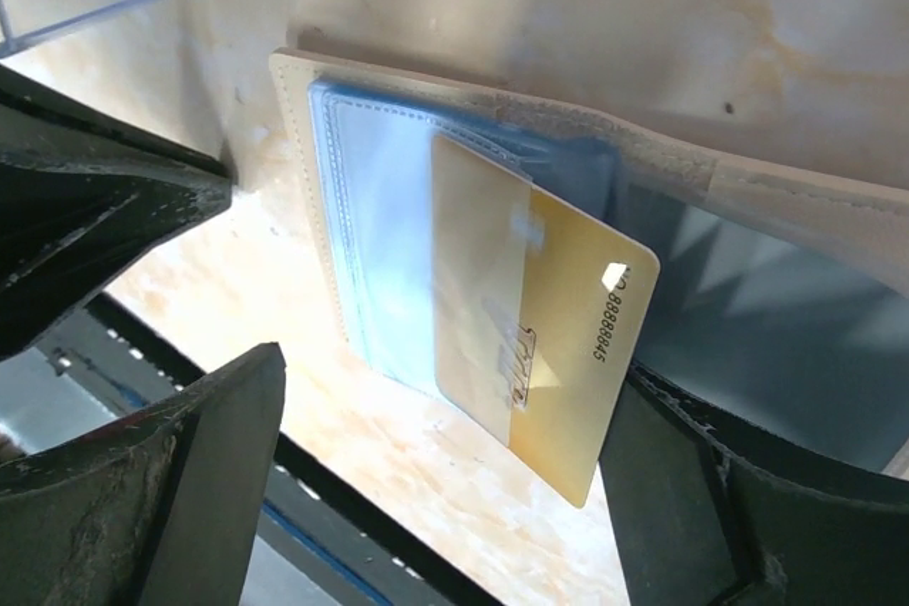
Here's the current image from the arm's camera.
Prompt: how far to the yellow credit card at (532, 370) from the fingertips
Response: Distance is 27 mm.

